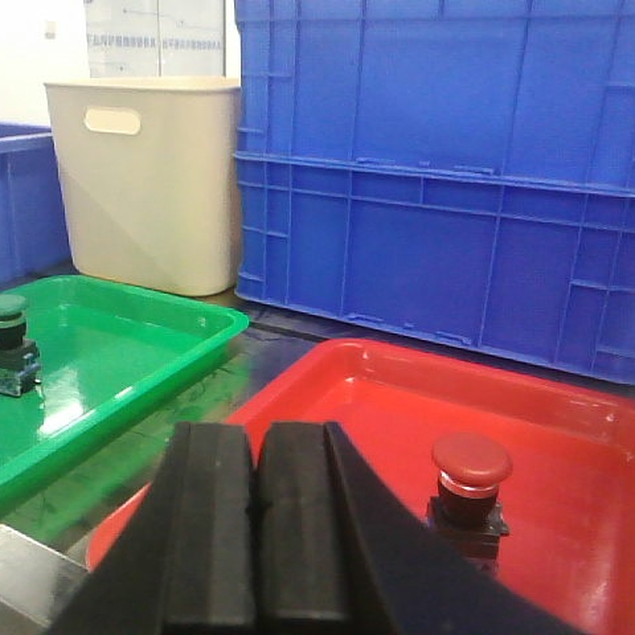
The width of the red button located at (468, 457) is 3.6 centimeters.
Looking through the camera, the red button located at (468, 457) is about 32.0 centimeters away.
